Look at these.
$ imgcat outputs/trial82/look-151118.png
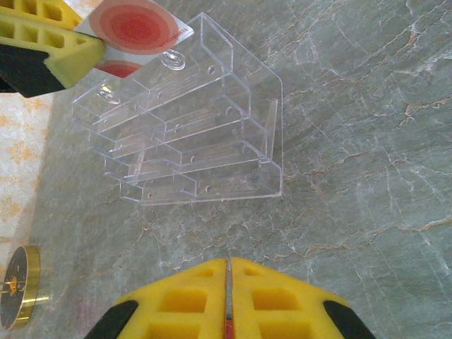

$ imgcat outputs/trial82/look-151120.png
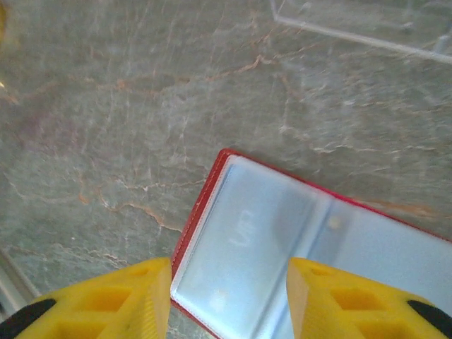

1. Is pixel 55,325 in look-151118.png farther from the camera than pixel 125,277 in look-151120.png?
yes
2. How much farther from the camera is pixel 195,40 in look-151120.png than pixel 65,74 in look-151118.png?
3.7 cm
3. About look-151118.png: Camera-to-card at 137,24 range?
17.3 cm
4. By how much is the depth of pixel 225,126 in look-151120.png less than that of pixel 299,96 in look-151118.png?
3.9 cm
